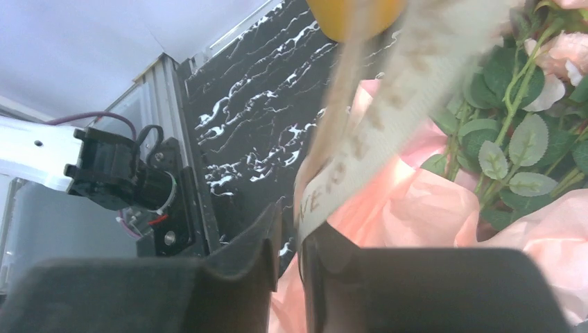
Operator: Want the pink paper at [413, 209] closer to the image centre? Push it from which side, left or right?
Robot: right
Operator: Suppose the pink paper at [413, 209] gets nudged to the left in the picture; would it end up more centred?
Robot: yes
